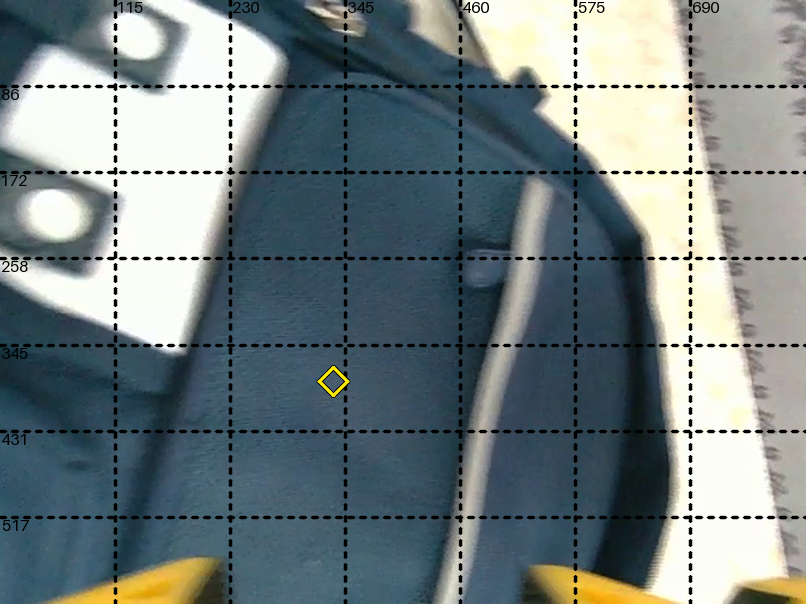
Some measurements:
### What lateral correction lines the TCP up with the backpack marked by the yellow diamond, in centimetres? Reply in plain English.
Something like 1.3 centimetres left.

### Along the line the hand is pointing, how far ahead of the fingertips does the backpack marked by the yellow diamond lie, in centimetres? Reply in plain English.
Still 10.5 centimetres.

